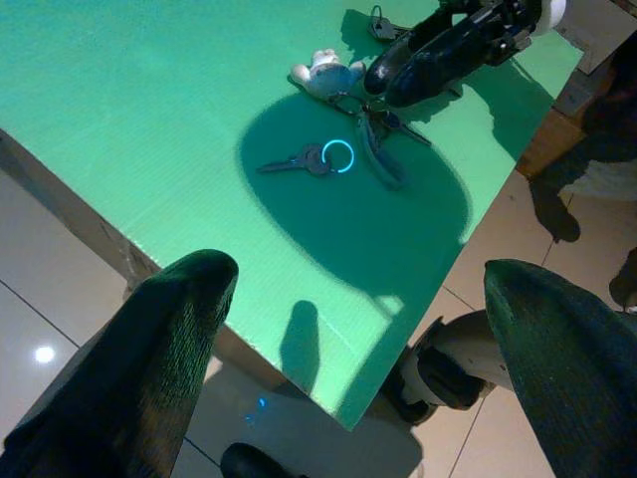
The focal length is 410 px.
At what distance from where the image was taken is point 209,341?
90 mm

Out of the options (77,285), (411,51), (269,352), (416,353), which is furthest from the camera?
(77,285)

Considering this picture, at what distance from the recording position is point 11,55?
0.786ft

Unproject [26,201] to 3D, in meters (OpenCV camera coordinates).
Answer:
(-0.534, -0.076, 0.717)

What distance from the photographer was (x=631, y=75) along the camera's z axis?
864 mm

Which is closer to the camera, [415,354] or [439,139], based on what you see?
[439,139]

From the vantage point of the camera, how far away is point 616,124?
898 millimetres

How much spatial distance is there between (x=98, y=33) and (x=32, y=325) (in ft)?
1.87

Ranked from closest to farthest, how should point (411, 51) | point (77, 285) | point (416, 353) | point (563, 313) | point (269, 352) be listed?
point (563, 313), point (269, 352), point (411, 51), point (416, 353), point (77, 285)

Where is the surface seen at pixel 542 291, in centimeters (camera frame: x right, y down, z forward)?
(4.5, 1.0, 8.0)

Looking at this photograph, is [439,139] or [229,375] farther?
[229,375]

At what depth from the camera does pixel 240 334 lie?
0.726 feet

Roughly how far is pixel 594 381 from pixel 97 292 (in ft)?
2.51

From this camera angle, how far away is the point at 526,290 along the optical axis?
0.09 metres

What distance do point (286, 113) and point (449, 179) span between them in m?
0.13

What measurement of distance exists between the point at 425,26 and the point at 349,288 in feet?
0.63

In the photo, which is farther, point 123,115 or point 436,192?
point 436,192

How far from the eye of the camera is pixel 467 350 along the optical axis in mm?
417

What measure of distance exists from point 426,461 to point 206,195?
0.71m

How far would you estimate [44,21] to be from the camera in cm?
25.5

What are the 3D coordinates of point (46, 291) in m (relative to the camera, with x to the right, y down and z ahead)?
(-0.464, 0.081, 0.670)

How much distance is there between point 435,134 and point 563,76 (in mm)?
199

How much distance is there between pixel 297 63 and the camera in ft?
0.99
